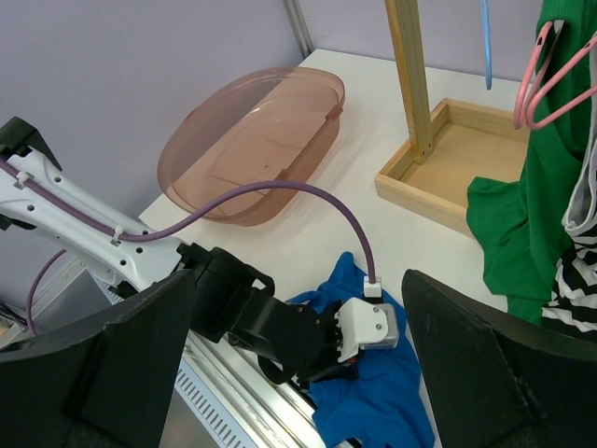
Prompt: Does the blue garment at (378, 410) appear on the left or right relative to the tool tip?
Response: right

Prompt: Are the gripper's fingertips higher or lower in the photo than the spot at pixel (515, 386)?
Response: higher

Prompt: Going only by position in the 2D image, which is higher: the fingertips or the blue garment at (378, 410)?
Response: the fingertips

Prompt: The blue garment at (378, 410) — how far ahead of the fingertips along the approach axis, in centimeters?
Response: approximately 3.7 cm

